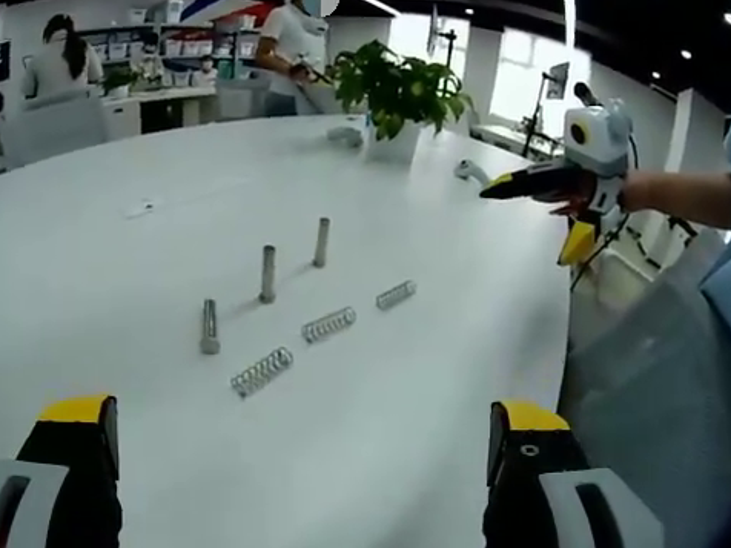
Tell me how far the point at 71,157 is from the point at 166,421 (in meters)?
0.88

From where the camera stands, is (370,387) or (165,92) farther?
(165,92)

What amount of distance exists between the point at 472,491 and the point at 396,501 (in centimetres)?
5.6

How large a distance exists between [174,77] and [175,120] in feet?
5.96

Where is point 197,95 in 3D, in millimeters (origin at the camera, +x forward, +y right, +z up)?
(2834, -1803, 1988)

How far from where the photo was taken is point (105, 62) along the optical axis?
3017 millimetres

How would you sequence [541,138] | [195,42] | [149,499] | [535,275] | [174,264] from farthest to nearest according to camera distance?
[195,42], [541,138], [535,275], [174,264], [149,499]

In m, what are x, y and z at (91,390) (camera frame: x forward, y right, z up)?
(0.168, -0.201, -0.095)

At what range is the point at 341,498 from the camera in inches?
6.57

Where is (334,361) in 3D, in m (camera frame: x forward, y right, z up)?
(0.261, -0.025, -0.073)

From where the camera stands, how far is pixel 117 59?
3.15 metres

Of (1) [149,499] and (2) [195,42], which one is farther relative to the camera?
(2) [195,42]

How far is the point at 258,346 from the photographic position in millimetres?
256

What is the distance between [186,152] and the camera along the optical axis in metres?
0.68

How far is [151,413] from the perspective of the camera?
17.6cm

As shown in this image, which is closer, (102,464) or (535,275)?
(102,464)

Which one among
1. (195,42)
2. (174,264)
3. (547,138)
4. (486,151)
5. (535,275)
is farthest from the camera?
(195,42)

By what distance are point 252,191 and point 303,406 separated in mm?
417

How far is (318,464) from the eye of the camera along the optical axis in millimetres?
184

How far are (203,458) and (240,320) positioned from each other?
0.14 m

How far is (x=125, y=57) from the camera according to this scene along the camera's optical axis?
10.603 ft

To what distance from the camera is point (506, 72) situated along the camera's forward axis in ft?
14.15

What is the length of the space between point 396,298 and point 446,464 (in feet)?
0.59
